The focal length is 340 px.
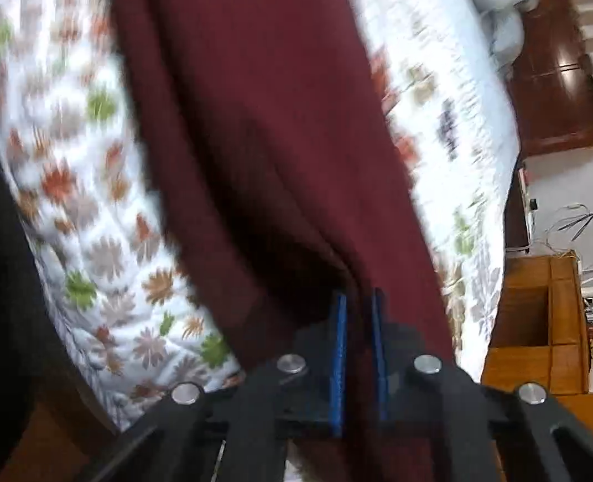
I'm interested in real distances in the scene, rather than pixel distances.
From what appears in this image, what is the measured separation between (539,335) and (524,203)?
77.3 cm

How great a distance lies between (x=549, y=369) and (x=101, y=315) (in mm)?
1660

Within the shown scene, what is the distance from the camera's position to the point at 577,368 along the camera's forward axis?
1039 mm

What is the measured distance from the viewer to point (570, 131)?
1.343 metres

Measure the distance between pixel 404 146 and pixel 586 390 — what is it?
146.2 cm

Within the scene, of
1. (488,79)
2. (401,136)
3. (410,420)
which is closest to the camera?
(410,420)

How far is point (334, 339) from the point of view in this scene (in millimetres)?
89

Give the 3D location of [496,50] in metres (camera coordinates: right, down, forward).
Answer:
(0.819, -0.810, 1.087)

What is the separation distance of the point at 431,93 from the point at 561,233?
2062 mm

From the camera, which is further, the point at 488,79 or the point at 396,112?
the point at 488,79

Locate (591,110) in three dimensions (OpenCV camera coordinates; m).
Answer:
(1.585, -0.703, 1.227)

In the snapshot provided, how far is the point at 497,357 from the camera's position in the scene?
1.373 meters

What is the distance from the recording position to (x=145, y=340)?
0.103m

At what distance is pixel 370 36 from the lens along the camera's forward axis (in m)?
0.243

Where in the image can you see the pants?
(255, 86)

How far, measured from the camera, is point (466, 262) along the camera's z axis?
0.337m

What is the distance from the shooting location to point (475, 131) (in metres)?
0.475

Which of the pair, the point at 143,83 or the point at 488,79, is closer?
the point at 143,83
